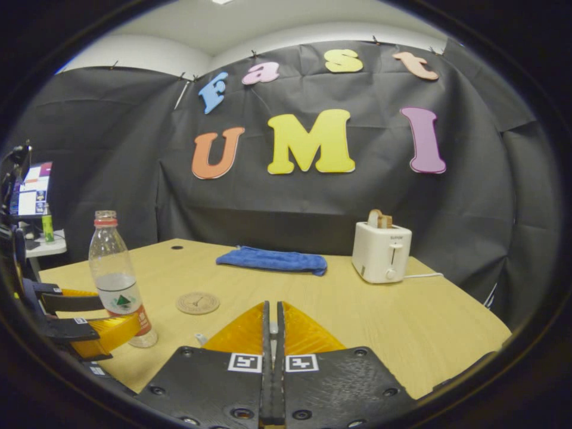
Prompt: Please tell me the depth of the point at x=337, y=239 as seen from the camera. Report lengths in cm. Digits only.
Response: 69.3

Prompt: What distance is there between the point at x=140, y=241 and the point at x=337, y=239 (cm)? Digits only.
Response: 104.0

Prompt: Depth reading at the point at x=140, y=241 (cm)? Digits only.
Response: 85.1

Prompt: For this image, determine the depth of the point at x=219, y=321. Report lengths in cm. Digits only.
Response: 27.7

Prompt: If I'm looking through this camera, how far away is the point at x=432, y=277 (cm)? Digits only.
Response: 42.7

Prompt: The point at x=219, y=321 is how far from the point at x=301, y=89 (cm)? Digits only.
Response: 101.7

